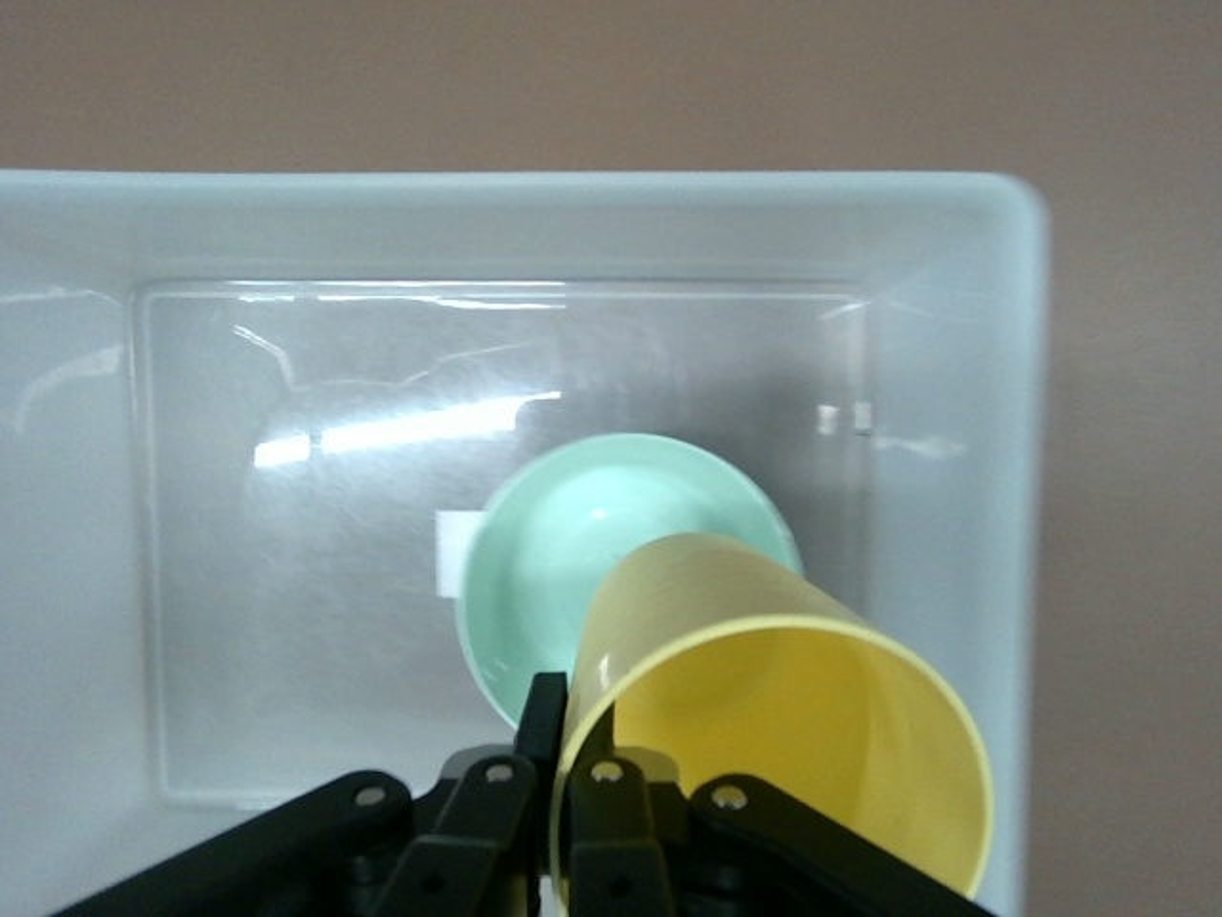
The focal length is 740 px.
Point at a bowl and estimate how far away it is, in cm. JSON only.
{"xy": [573, 554], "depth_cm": 29.9}
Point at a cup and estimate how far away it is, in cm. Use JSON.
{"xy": [802, 736], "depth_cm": 18.8}
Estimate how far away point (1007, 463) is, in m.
0.21
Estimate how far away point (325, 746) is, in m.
0.31
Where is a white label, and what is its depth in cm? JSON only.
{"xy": [447, 554], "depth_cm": 30.3}
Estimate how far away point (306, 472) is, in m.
0.30
